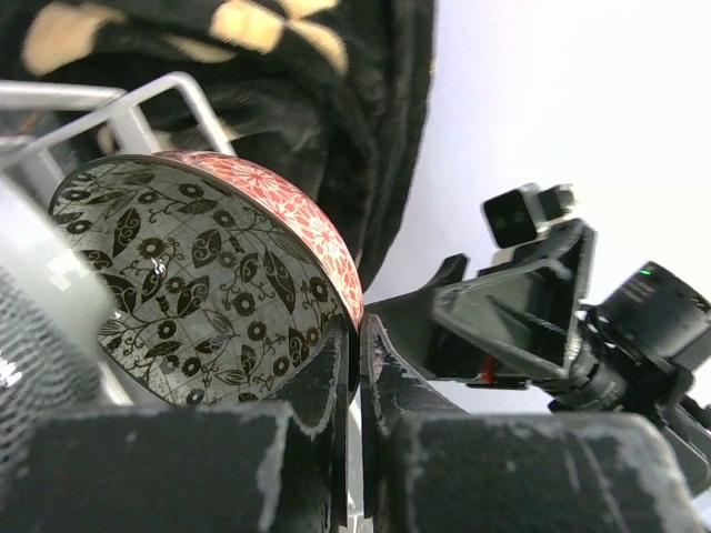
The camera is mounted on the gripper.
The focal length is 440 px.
Say the depth of the surface at [173, 86]. Round it.
18 centimetres.
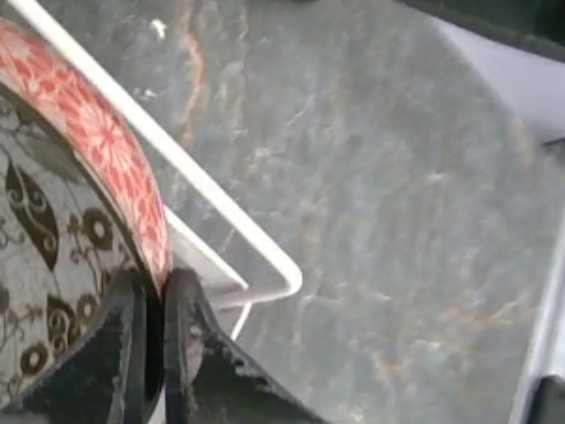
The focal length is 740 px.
Say the depth of the surface at [25, 197]. Round it.
17 centimetres.
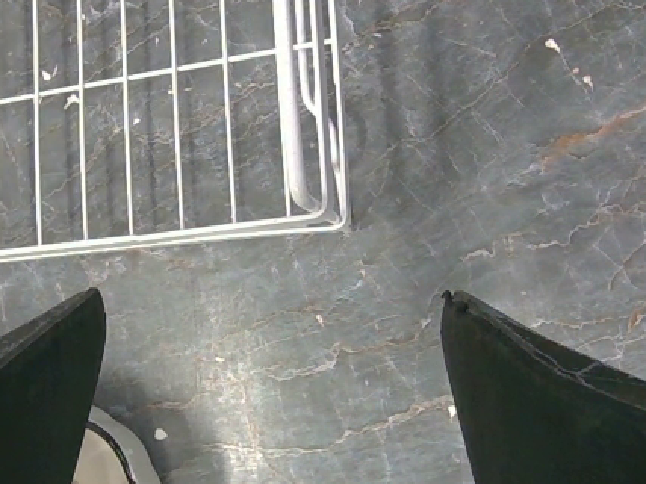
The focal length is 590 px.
Say the depth of the surface at [539, 56]. Round it.
30 centimetres.
